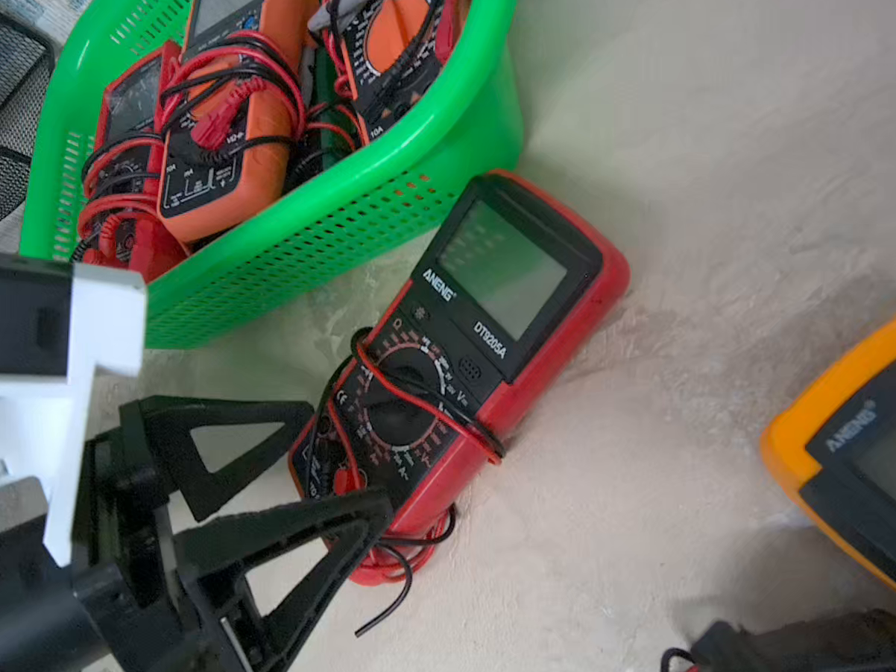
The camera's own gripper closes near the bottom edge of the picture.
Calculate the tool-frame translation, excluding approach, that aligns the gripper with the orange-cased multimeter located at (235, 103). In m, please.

0.122 meters left; 0.091 meters up

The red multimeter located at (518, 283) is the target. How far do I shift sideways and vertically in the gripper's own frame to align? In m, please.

0.022 meters right; 0.027 meters up

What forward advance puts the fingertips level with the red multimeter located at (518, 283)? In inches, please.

5.7 inches

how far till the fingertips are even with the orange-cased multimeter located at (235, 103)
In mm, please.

235 millimeters

